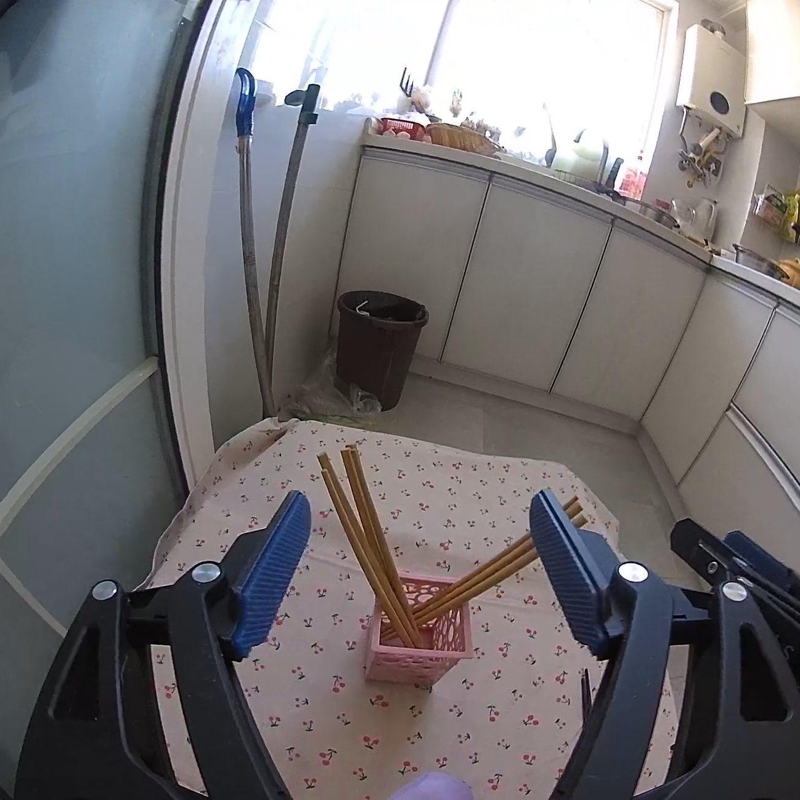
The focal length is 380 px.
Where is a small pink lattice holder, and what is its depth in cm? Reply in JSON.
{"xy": [447, 640], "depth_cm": 28.5}
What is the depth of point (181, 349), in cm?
34.5
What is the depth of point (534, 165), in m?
1.35
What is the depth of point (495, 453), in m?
1.08
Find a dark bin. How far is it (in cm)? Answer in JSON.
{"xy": [383, 325], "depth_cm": 95.0}
